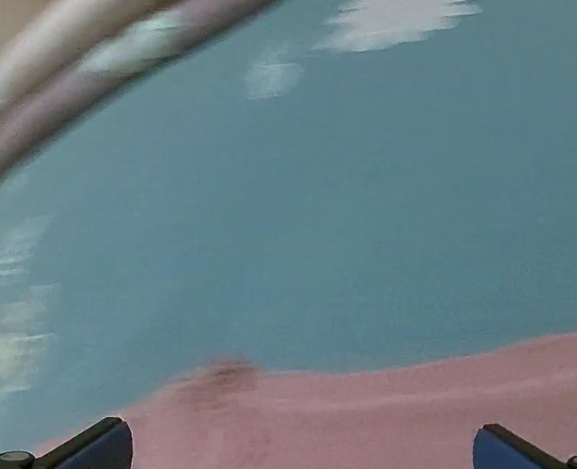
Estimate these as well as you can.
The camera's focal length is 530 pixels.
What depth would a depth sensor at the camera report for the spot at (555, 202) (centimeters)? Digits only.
21.0
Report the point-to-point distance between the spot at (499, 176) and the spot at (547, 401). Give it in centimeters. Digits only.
11.8
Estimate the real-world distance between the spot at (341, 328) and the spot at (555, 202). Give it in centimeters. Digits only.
11.0
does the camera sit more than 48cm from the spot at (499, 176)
no
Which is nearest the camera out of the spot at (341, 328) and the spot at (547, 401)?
spot at (547, 401)
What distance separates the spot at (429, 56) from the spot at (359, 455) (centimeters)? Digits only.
27.3
